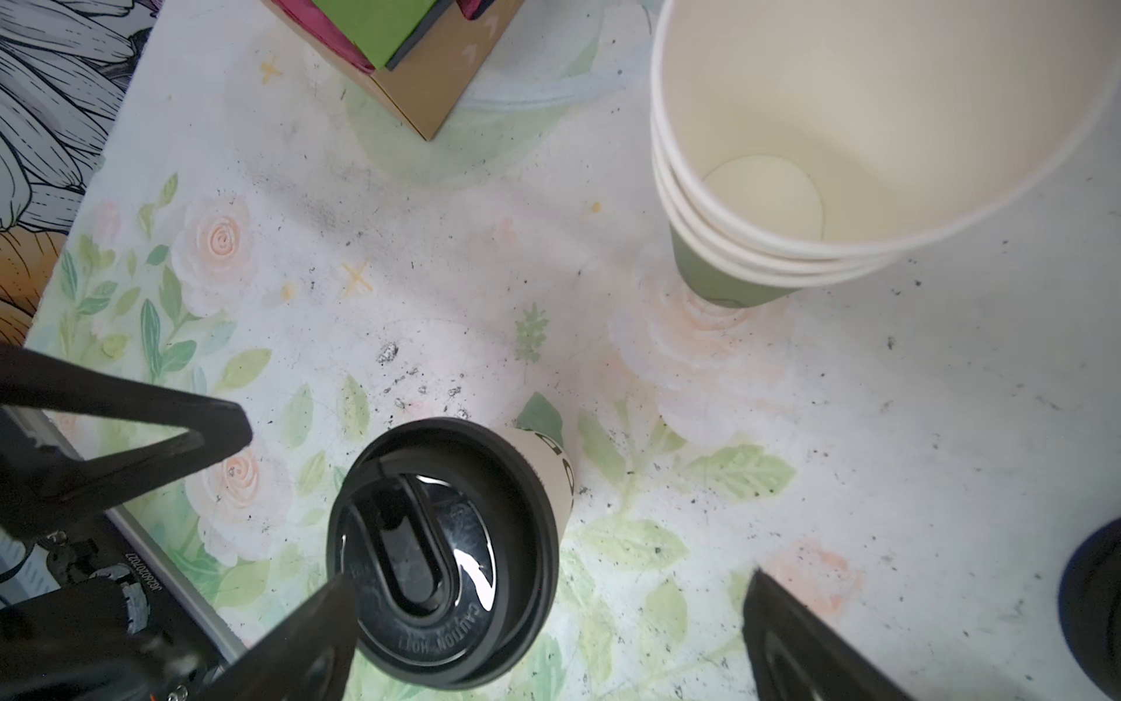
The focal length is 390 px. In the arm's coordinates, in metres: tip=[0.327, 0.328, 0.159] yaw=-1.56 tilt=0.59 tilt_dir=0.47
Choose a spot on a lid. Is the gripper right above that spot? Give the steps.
Lid: at (442, 552)
Going straight down, the gripper lands at: (615, 473)
Offset right in the picture ~ -0.038 m
Offset up in the picture ~ -0.001 m
Picture right, in the arm's axes = (cos(yaw), sin(yaw)) = (cos(-1.56), sin(-1.56)) = (0.011, -1.000)
Picture up, in the arm's axes = (-sin(yaw), cos(yaw)) = (1.000, 0.011)
Move = offset right * picture right + offset up * picture up = -0.038 * (0.011, -1.000) + (-0.001) * (1.000, 0.011) = (-0.001, 0.038) m
Goal = tip + move = (0.327, 0.328) + (-0.001, 0.038) = (0.326, 0.366) m
Distance to move = sqrt((-0.001)**2 + 0.038**2) = 0.038 m
Lined up (within 0.02 m)? 0.038 >= 0.02, so no
